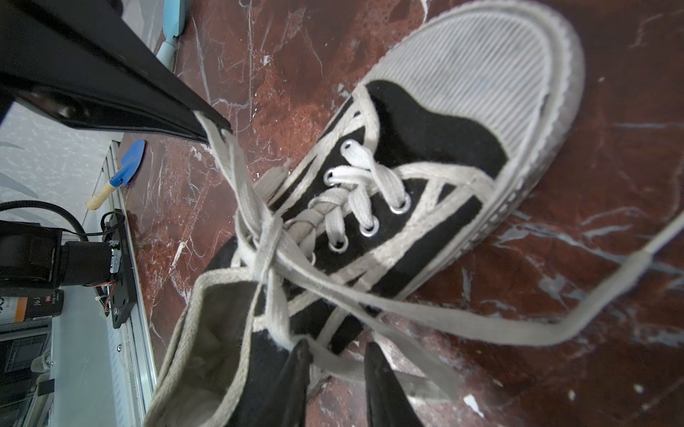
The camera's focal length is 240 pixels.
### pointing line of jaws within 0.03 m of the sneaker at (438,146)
no

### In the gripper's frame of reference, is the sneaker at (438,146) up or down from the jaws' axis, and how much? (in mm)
68 mm up

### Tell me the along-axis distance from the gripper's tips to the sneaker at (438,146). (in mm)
34 mm

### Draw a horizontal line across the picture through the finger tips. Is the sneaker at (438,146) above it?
yes

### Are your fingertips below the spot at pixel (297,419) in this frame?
no

